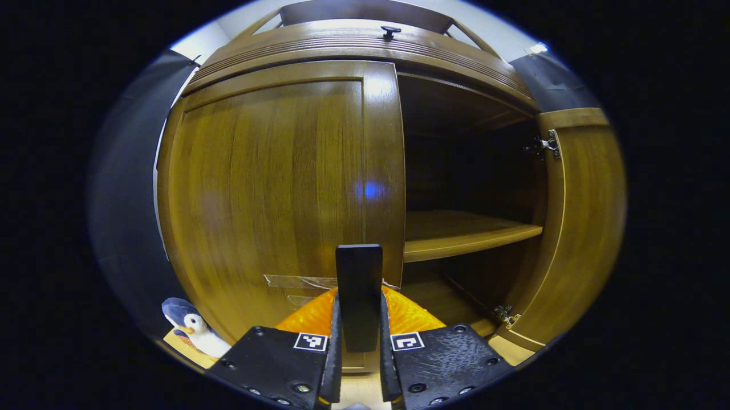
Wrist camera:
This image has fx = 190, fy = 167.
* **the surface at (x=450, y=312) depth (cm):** 34.3
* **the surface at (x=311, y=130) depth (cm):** 12.4
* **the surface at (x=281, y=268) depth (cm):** 13.7
